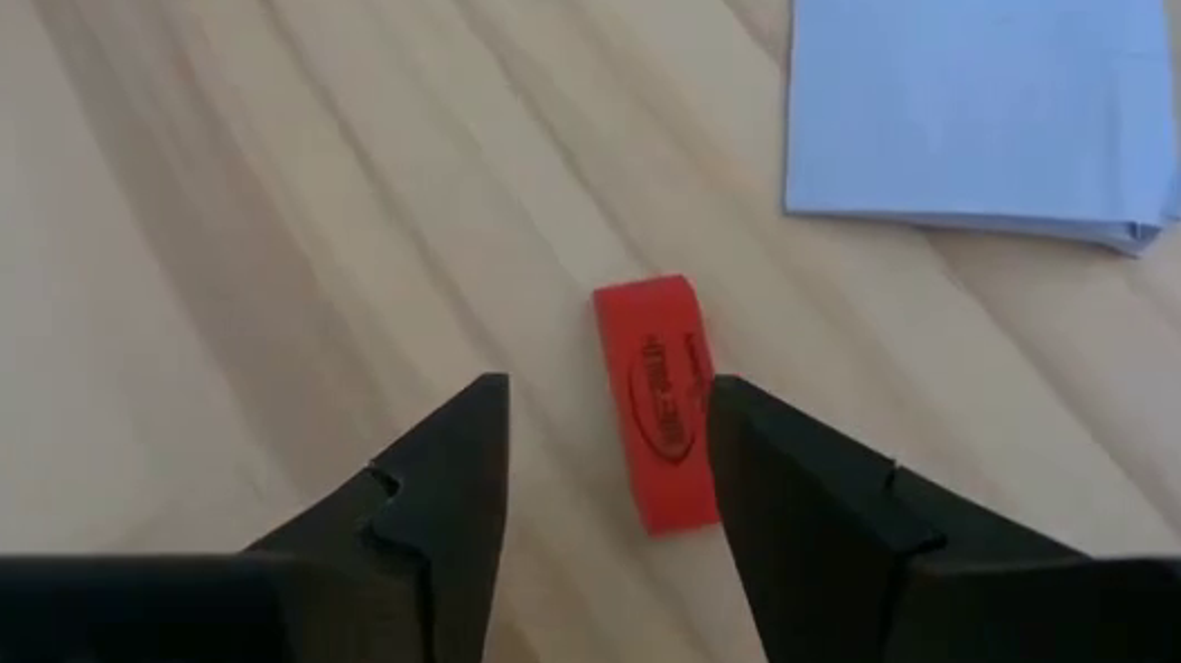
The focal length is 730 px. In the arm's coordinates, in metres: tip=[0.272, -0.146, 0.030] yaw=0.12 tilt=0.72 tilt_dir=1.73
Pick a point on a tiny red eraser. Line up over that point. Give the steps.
Tiny red eraser: pixel (651, 319)
Where the gripper would land: (606, 445)
Gap right in the picture ≈ 0.010 m
Gap up in the picture ≈ 0.025 m
Picture right, in the arm's axes = (cos(yaw), sin(yaw)) = (cos(0.12), sin(0.12)) = (0.993, 0.120)
Picture up, in the arm's axes = (-sin(yaw), cos(yaw)) = (-0.120, 0.993)
Move = gap right * picture right + gap up * picture up = 0.010 * (0.993, 0.120) + 0.025 * (-0.120, 0.993) = (0.007, 0.026) m
New position = tip + move = (0.272, -0.146) + (0.007, 0.026) = (0.279, -0.120) m
Length of the move = sqrt(0.007^2 + 0.026^2) = 0.027 m
Lined up already (within 0.02 m)? 0.027 >= 0.02, so no
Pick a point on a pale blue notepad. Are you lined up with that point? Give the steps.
Pale blue notepad: pixel (984, 108)
Where the gripper would land: (606, 445)
Gap right in the picture ≈ 0.091 m
Gap up in the picture ≈ 0.078 m
Picture right, in the arm's axes = (cos(yaw), sin(yaw)) = (cos(0.12), sin(0.12)) = (0.993, 0.120)
Picture up, in the arm's axes = (-sin(yaw), cos(yaw)) = (-0.120, 0.993)
Move = gap right * picture right + gap up * picture up = 0.091 * (0.993, 0.120) + 0.078 * (-0.120, 0.993) = (0.081, 0.088) m
New position = tip + move = (0.272, -0.146) + (0.081, 0.088) = (0.353, -0.058) m
Length of the move = sqrt(0.081^2 + 0.088^2) = 0.120 m
Lined up (within 0.02 m)? 0.120 >= 0.02, so no
